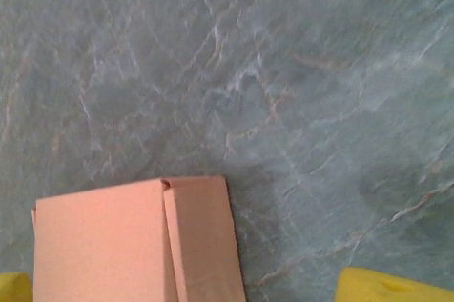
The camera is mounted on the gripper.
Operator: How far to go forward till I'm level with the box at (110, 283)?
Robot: Estimated 2.9 in.
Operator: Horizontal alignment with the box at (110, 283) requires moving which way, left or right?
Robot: Left!
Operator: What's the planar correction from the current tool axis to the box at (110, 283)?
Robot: The gripper should go 1.4 in to the left and 2.9 in down.
